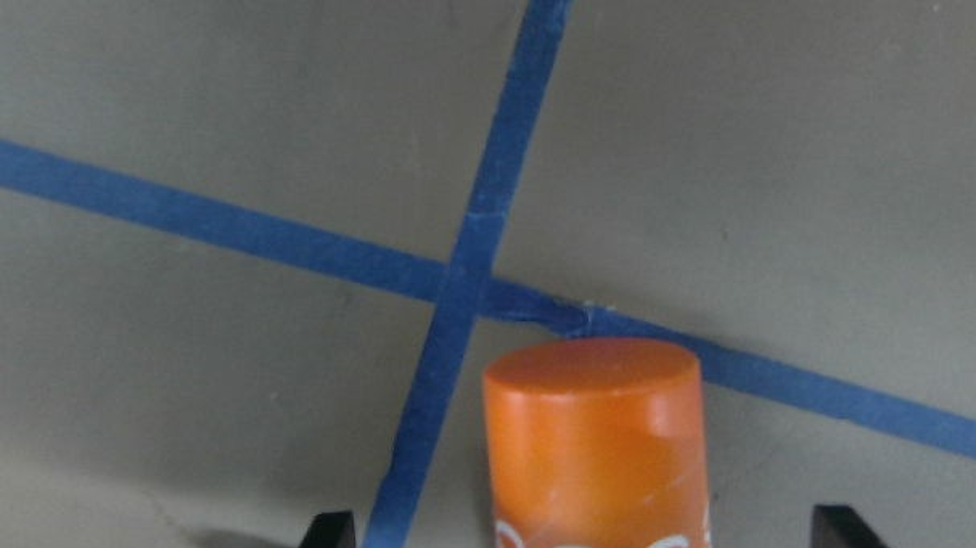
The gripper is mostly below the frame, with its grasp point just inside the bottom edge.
I need to line up with the plain orange cylinder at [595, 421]. How far sideways?
Answer:
Right 0.2 cm
